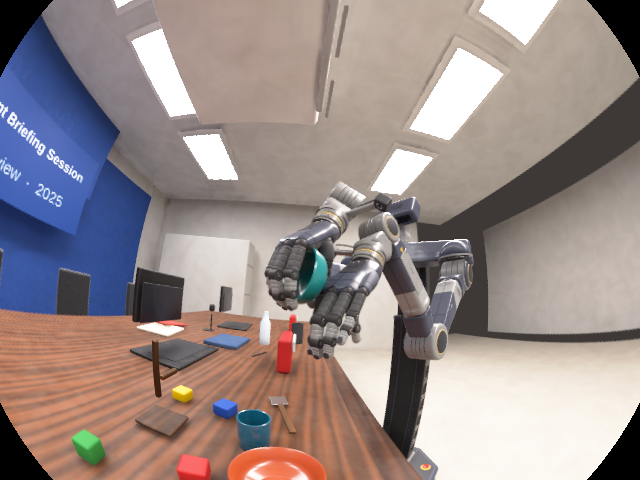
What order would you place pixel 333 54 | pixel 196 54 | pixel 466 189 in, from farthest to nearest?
pixel 466 189 → pixel 333 54 → pixel 196 54

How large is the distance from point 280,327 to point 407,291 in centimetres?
204.3

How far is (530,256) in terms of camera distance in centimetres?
365.4

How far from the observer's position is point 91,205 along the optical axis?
81.21 inches

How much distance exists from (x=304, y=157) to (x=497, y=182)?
3656 millimetres

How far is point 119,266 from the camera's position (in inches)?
113.03

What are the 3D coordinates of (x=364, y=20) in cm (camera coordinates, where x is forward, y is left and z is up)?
(110.7, -37.0, 182.6)

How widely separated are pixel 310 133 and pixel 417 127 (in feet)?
4.575

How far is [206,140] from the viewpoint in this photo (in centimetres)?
261.6

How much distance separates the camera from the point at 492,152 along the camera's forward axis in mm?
2382

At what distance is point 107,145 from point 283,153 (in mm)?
2931

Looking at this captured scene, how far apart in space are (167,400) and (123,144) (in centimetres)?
423.0

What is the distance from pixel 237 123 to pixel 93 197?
2.763 meters

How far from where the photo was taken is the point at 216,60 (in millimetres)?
1071

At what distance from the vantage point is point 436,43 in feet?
3.825

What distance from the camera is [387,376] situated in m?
2.501

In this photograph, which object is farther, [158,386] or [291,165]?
[291,165]

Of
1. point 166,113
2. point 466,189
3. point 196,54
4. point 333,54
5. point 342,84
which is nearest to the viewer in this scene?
point 196,54

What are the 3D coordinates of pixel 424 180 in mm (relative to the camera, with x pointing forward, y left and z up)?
(3494, -1885, 1073)

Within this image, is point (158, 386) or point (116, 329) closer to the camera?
point (158, 386)

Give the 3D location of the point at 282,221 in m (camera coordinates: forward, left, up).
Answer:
(4.768, 0.837, 0.413)

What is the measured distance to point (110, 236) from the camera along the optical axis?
260.6 cm

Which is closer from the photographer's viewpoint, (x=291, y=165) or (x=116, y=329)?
(x=116, y=329)
